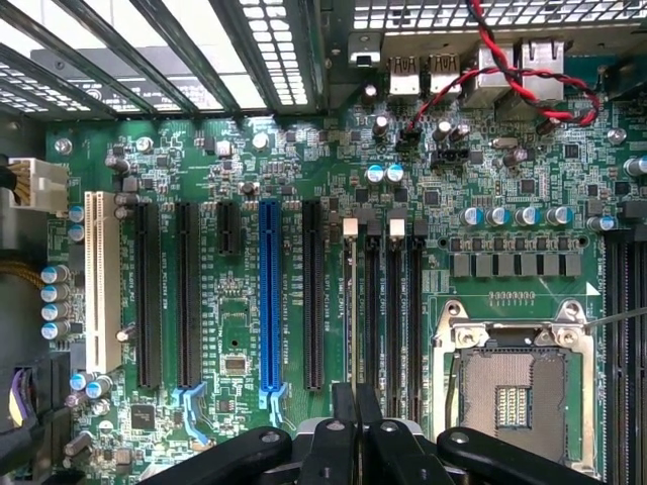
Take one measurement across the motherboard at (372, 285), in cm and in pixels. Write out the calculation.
Actual size ≈ 28.3 cm
Opposite edges: (44, 290), (630, 282)
Apparent size = √((630 - 44)² + (290 - 282)²) = 586 px
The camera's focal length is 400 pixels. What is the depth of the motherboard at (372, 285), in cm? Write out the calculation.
Depth = focal length · actual size / apparent size = 400 · 28.3 / 586 = 19.3 cm
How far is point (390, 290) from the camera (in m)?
0.19
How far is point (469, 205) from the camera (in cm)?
19.2
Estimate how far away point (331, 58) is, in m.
0.17
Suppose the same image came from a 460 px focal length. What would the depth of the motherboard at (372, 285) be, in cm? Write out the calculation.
Depth = focal length · actual size / apparent size = 460 · 28.3 / 586 = 22.2 cm
